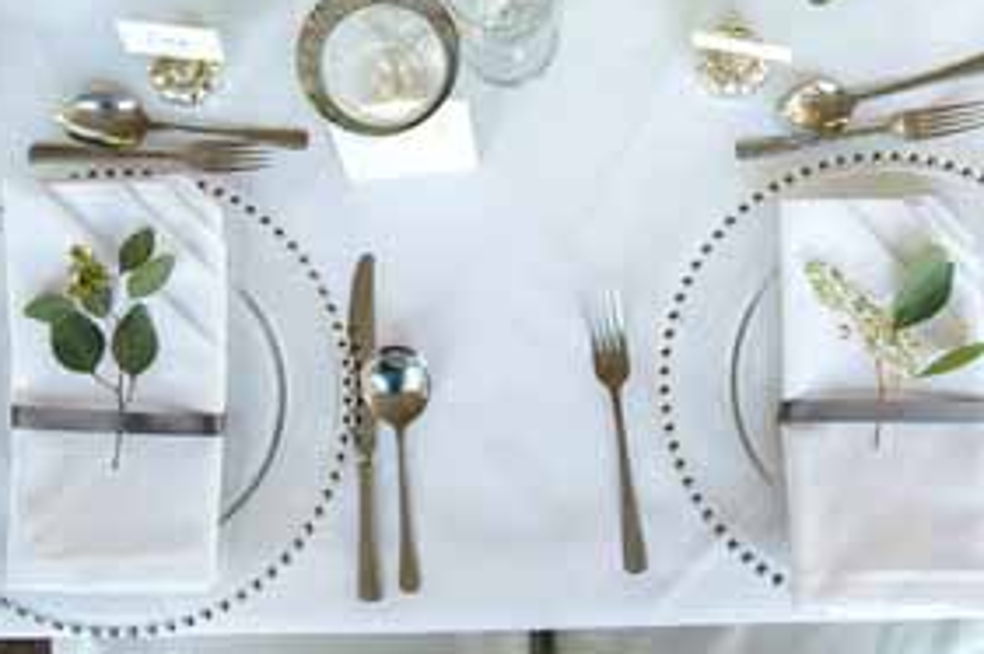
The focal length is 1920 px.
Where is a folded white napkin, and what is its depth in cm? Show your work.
Pixel: (180, 379)
Opposite edges: (113, 589), (117, 183)
Size in the image = √((117 − 113)² + (589 − 183)²) = 406 px
True size ≈ 28.3 cm
Distance from the camera = focal length × true size ÷ size in the image = 1920 × 28.3 ÷ 406 = 133.8 cm
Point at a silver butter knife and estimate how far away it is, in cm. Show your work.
Pixel: (362, 428)
Opposite edges: (358, 260), (369, 599)
Size in the image = √((369 − 358)² + (599 − 260)²) = 339 px
True size ≈ 24.4 cm
Distance from the camera = focal length × true size ÷ size in the image = 1920 × 24.4 ÷ 339 = 138.2 cm
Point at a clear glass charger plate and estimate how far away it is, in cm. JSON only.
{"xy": [253, 438], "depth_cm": 137.2}
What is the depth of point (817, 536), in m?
1.33
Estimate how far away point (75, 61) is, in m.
1.43
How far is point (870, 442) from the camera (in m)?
1.34
